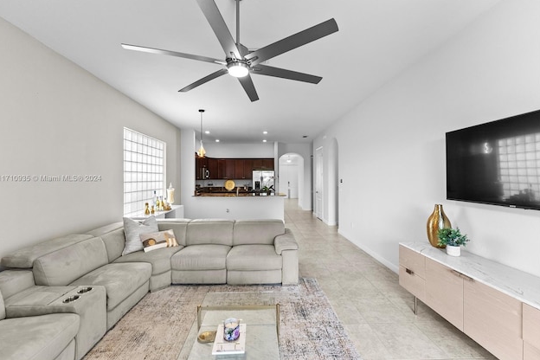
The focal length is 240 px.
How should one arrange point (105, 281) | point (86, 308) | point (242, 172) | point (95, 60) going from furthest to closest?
point (242, 172) > point (95, 60) > point (105, 281) > point (86, 308)

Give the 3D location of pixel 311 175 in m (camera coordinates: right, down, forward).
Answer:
(1.66, -0.20, 9.86)

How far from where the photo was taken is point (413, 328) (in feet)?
7.62

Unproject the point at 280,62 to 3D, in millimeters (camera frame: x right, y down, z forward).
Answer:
(128, -1423, 2927)

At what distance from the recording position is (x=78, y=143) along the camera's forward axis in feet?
10.0

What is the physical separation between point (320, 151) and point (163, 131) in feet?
15.6

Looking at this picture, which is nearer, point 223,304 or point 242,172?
point 223,304

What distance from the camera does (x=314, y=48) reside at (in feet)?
8.64

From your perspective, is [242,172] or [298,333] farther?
[242,172]

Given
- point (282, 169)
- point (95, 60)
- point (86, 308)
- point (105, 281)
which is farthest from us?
point (282, 169)

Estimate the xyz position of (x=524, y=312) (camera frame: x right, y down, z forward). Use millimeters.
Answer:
(1512, 788, 1460)

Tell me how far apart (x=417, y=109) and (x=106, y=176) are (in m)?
4.45

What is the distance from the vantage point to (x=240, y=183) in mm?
9698

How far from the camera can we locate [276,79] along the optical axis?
3.45 meters

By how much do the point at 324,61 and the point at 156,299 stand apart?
3458 millimetres

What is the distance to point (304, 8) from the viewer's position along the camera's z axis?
2011 millimetres

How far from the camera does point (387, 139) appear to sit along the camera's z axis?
376 centimetres

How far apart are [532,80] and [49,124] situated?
14.6 ft

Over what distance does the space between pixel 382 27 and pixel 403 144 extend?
5.32 ft

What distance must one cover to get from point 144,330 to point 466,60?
400cm

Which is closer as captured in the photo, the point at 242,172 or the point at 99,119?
the point at 99,119

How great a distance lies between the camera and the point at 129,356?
1.92 metres

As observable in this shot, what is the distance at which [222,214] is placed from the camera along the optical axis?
21.5 feet
